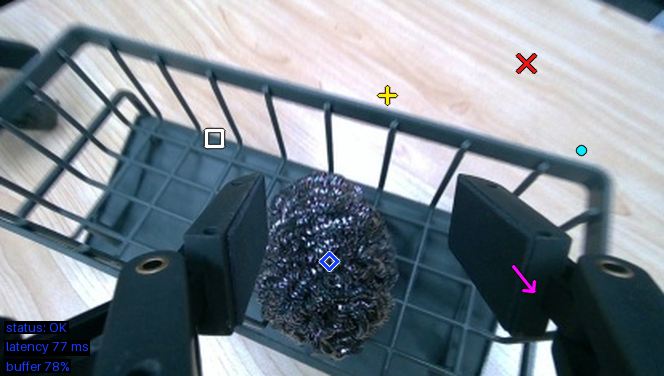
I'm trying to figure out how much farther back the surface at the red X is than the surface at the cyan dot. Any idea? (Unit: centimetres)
3.7 cm farther.
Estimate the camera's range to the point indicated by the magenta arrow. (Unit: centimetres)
Maybe 7.2 cm.
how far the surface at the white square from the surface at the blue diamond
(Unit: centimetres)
Close to 12.8 cm.
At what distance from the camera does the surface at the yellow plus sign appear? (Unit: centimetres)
Roughly 26.5 cm from the viewpoint.
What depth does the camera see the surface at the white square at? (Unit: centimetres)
I'd say 20.6 cm.
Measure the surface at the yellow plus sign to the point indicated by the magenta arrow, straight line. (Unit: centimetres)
Close to 21.3 cm.
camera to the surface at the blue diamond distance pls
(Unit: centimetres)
It's about 11.2 cm away.
